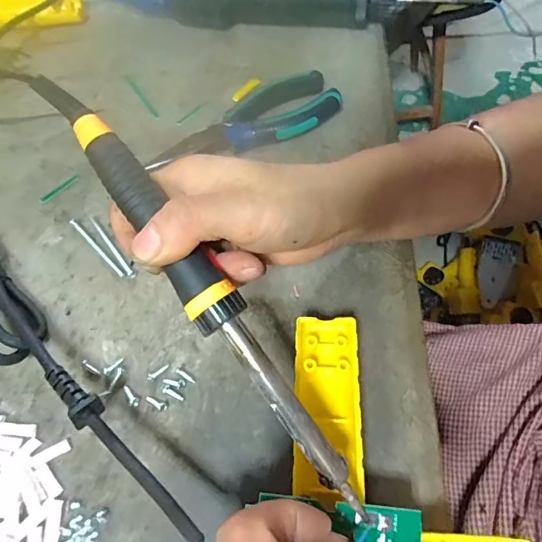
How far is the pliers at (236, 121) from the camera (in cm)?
33.3
